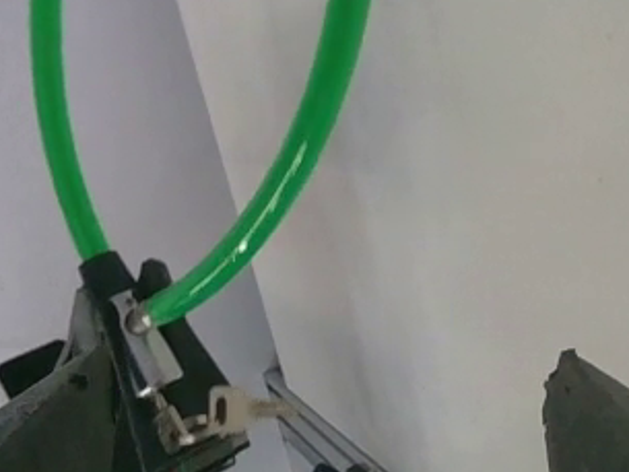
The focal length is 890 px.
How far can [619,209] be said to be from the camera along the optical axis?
287 millimetres

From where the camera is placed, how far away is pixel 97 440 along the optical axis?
13.3 centimetres

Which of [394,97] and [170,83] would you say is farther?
[170,83]

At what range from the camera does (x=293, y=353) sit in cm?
73.7

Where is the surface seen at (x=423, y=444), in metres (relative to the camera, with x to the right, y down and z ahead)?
(0.066, 0.125, 0.526)

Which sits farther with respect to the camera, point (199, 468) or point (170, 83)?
point (170, 83)

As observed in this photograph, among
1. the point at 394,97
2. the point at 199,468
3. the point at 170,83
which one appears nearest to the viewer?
the point at 199,468

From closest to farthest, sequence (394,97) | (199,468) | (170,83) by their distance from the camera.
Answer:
1. (199,468)
2. (394,97)
3. (170,83)

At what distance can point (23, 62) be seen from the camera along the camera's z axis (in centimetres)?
74.8

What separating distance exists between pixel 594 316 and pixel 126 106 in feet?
1.813

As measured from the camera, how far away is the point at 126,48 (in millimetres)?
776

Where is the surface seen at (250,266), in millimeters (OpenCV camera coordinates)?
(-59, 30, 838)

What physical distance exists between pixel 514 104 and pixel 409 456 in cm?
29.7

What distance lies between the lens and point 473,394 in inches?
17.24

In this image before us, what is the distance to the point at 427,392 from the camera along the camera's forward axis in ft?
1.612

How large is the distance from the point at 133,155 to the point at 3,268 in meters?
0.148

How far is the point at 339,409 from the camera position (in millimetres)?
667

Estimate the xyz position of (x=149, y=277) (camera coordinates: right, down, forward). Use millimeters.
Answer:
(-63, 16, 346)

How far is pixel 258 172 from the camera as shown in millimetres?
668

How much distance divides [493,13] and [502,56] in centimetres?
1.6

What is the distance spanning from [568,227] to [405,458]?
11.53 inches

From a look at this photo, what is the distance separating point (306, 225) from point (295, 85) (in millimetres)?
108
